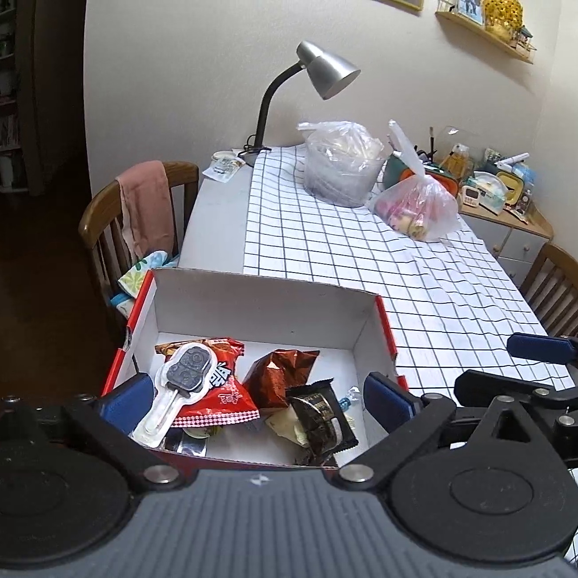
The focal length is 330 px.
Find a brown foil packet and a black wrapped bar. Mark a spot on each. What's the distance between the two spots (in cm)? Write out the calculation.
Brown foil packet: pixel (278, 376), depth: about 33.0 cm
Black wrapped bar: pixel (323, 420), depth: about 28.2 cm
Difference across the image: about 4.9 cm
Depth difference = 33.0 - 28.2 = 4.8 cm
Straight-line distance = sqrt(difference across the image^2 + depth difference^2) = sqrt(4.9^2 + 4.8^2) = 6.9 cm
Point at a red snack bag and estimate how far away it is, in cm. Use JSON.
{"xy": [218, 391], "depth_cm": 30.3}
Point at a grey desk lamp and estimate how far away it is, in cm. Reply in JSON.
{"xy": [321, 71], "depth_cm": 70.1}
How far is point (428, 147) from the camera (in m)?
1.069
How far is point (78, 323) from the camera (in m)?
1.331
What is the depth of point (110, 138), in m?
1.019
